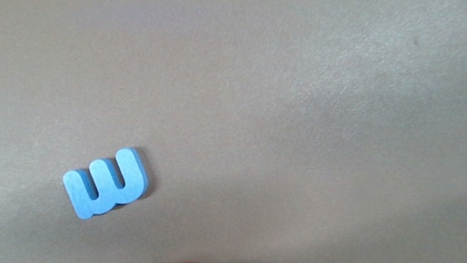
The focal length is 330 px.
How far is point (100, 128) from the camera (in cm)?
15.9
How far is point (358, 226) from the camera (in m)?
0.150
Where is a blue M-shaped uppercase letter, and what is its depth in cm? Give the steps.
Pixel: (90, 201)
Edge pixels: (71, 199), (142, 168)
Apparent size = √((142 - 71)² + (199 - 168)²) = 77 px
Real size ≈ 3.7 cm
Depth = focal length · real size / apparent size = 330 · 3.7 / 77 = 15.9 cm
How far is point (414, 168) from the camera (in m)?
0.146
